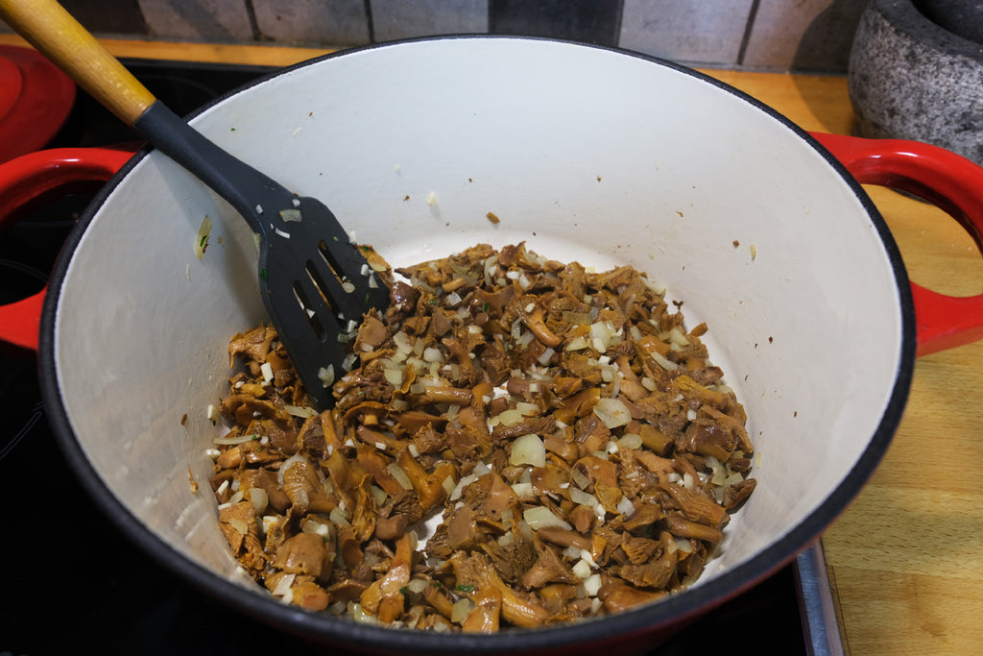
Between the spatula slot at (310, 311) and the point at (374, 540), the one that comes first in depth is the point at (374, 540).
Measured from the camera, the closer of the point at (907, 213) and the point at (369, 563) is the point at (369, 563).
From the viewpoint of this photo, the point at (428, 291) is 320 mm away.
